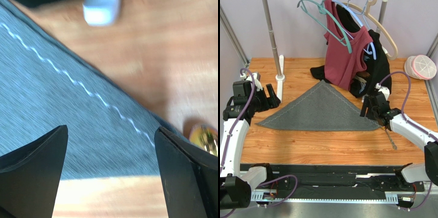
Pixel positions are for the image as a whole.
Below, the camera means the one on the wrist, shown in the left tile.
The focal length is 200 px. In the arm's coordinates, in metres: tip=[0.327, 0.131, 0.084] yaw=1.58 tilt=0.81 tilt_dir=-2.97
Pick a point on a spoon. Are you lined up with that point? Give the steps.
Spoon: pixel (207, 138)
Spot straight below the gripper: (122, 118)
Offset right in the image ≈ 0.084 m
Offset up in the image ≈ -0.016 m
Image right, in the arm's axes = (cos(yaw), sin(yaw)) = (cos(1.58), sin(1.58)) = (-0.009, 1.000)
Image up, in the arm's axes = (-sin(yaw), cos(yaw)) = (-1.000, -0.009)
Move = offset right × image right + offset up × image up = 0.084 × (-0.009, 1.000) + (-0.016) × (-1.000, -0.009) = (0.015, 0.084) m
Target = tip + move = (0.327, 0.131) + (0.015, 0.084) = (0.342, 0.215) m
Length of the move = √(0.015² + 0.084²) = 0.085 m
Lined up (within 0.02 m)? 0.085 ≥ 0.02, so no
